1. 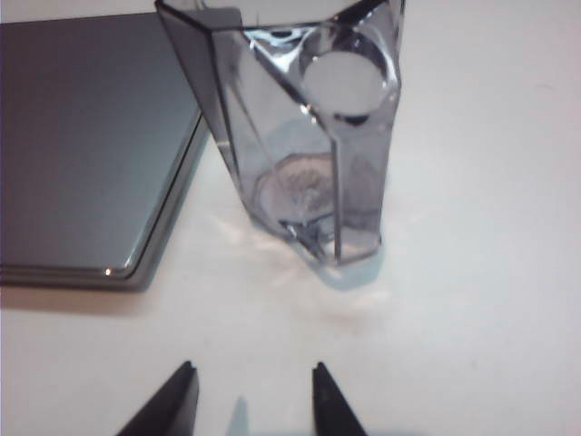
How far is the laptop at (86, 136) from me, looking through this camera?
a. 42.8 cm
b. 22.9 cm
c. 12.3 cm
b
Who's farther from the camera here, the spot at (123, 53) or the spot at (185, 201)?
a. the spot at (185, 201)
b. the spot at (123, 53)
b
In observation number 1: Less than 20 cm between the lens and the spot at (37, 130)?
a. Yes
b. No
b
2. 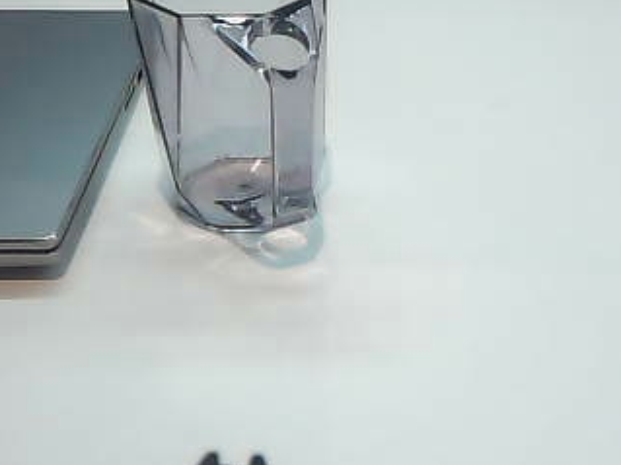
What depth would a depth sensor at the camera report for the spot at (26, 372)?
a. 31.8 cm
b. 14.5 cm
a
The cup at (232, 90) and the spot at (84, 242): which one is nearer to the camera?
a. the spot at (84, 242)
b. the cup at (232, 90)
b
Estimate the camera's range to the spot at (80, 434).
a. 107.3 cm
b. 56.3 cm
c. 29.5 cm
c
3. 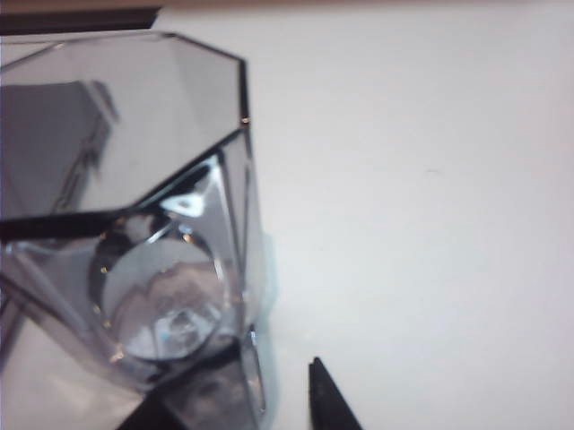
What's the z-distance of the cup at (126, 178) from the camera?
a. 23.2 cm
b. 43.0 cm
a
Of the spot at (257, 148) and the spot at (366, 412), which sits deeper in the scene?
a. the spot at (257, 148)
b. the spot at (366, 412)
a
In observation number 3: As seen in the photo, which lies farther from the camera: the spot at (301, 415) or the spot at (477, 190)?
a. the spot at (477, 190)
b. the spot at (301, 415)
a
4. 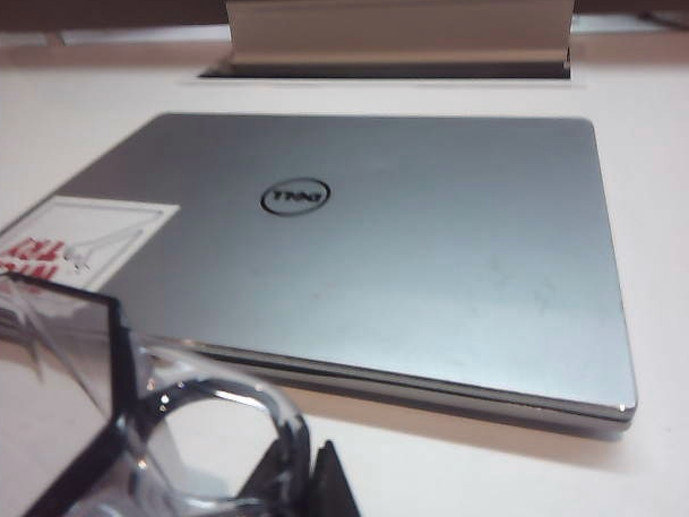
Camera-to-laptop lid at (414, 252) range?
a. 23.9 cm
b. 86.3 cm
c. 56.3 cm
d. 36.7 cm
a
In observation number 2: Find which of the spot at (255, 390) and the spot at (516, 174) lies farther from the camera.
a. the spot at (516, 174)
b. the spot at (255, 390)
a
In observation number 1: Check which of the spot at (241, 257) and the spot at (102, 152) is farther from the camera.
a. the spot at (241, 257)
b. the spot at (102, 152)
b
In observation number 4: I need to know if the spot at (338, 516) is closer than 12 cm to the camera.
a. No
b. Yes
b
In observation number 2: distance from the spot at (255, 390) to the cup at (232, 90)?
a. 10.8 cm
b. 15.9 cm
a
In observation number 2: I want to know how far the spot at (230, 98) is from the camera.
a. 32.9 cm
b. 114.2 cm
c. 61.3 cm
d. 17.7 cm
a
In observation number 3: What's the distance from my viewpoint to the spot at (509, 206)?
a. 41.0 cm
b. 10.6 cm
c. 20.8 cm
c
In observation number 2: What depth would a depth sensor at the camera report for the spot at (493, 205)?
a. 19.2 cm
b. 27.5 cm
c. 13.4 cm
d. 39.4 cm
d
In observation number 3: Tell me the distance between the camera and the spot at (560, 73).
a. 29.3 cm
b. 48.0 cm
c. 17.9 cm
a
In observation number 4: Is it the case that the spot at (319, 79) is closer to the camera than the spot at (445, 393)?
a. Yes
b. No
b
